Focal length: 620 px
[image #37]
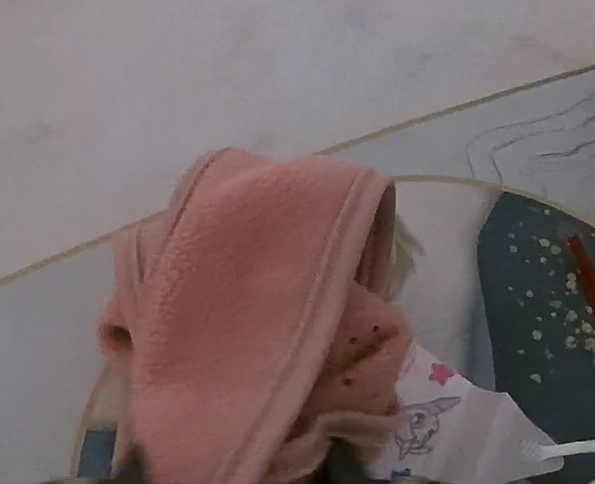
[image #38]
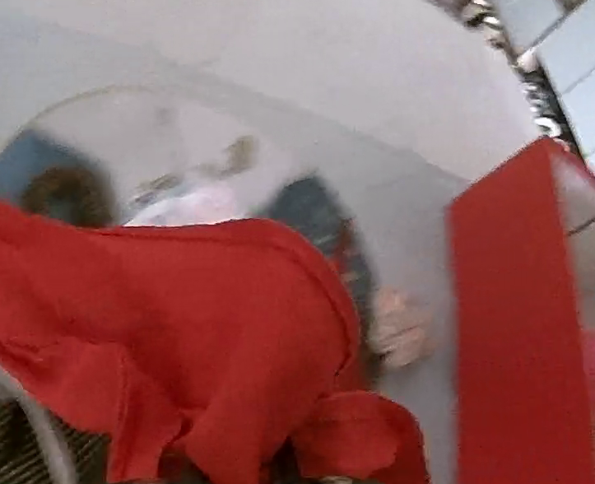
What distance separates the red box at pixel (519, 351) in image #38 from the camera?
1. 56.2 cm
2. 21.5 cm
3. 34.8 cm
3.
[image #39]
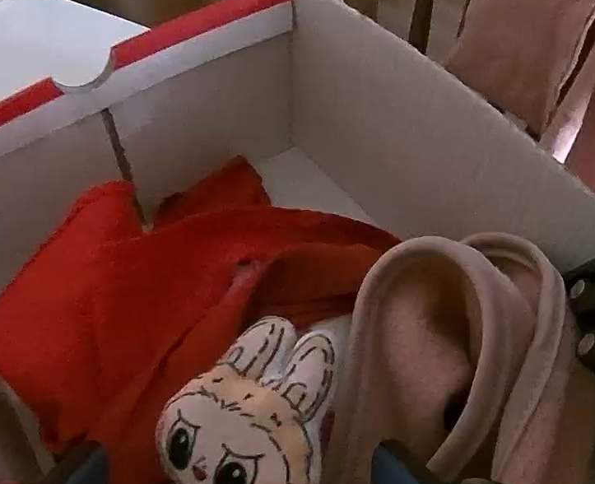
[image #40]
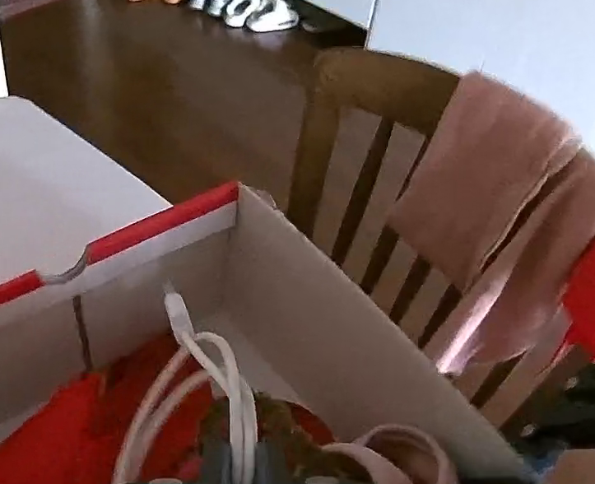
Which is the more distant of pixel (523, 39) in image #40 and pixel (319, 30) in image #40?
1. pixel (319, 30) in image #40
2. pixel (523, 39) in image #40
1.
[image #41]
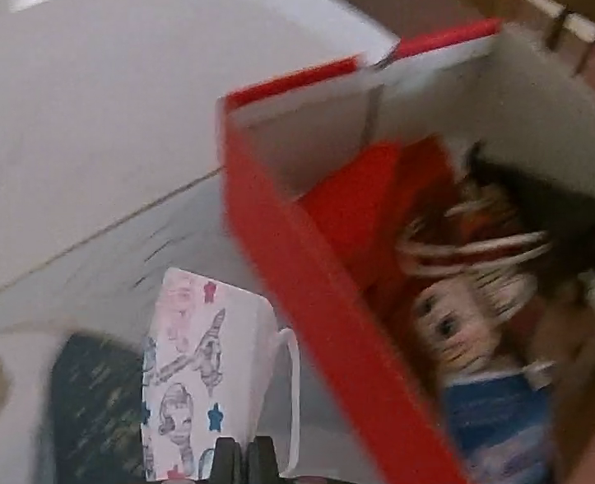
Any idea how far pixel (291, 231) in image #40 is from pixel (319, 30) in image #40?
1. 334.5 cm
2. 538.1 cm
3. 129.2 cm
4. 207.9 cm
4.
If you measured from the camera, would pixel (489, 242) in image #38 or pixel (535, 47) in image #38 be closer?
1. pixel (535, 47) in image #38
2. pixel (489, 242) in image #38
2.
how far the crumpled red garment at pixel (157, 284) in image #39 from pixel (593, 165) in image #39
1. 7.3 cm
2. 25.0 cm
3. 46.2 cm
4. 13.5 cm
3.
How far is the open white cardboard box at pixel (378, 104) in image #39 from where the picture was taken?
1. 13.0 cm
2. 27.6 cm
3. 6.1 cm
2.
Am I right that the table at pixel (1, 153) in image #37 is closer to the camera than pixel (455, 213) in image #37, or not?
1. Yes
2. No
2.
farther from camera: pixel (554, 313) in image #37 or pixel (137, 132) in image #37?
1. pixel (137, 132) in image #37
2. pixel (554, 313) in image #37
1.
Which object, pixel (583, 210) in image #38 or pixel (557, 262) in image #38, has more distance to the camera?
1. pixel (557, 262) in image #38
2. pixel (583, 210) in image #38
2.
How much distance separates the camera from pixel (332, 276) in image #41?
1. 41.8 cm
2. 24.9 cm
2.
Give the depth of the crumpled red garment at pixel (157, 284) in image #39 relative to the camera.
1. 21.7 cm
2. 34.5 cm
1.
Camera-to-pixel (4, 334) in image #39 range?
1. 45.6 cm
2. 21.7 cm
2.
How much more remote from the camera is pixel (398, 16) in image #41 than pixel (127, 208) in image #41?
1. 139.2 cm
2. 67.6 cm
1.
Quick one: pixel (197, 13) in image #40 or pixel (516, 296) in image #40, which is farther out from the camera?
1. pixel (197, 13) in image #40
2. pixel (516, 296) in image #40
1.
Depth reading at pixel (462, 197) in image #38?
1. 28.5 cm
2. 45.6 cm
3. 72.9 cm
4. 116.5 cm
2.
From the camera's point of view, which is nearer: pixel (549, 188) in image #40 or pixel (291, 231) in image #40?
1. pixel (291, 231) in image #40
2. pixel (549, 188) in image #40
1.
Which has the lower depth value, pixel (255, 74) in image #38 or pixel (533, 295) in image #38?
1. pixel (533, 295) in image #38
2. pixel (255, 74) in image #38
1.
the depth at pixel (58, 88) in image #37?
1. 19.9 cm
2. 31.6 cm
2.
